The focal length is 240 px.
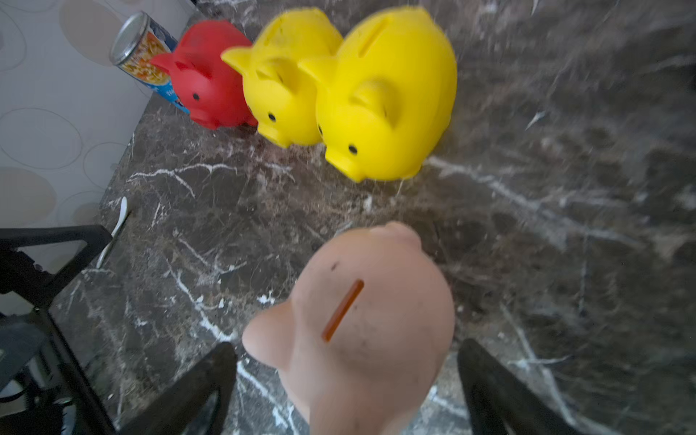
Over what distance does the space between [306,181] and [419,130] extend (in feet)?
0.499

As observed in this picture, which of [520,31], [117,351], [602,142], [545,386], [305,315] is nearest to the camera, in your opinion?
[305,315]

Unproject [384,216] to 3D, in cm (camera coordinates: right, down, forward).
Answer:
(3.6, 0.0, 23.0)

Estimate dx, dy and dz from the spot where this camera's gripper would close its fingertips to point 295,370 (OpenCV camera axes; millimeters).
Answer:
(-25, 18, 20)

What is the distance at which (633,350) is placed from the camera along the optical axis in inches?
5.61

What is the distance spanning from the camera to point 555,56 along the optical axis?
0.671 ft

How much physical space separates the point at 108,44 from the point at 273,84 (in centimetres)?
58.2

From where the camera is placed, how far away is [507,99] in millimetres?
212

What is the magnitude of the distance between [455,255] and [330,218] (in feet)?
0.406

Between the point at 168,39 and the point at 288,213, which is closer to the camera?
the point at 288,213

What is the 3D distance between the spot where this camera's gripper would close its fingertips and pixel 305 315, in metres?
0.036

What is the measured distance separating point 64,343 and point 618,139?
2.515ft

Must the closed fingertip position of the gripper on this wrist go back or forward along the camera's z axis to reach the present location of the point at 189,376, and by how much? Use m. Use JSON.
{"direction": "back", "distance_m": 0.021}

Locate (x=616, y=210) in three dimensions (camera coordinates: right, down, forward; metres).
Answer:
(0.181, -0.004, 0.162)

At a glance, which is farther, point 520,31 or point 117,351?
point 117,351

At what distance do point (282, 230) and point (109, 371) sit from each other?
33.1 centimetres

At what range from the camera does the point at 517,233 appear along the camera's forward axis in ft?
0.599

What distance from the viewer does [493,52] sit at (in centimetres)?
22.8

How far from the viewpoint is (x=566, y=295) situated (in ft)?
0.530

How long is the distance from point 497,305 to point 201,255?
33.9 centimetres

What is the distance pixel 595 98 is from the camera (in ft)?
0.605

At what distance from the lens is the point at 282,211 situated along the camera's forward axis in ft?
0.938

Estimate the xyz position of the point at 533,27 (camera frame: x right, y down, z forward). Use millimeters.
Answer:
(169, -159, 219)

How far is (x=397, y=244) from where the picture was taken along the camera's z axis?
134 millimetres

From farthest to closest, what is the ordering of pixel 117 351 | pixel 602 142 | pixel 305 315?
pixel 117 351
pixel 602 142
pixel 305 315

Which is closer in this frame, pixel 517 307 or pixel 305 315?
pixel 305 315

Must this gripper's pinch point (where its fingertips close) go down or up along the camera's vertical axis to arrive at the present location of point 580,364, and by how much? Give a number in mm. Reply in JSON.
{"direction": "down", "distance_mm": 35}
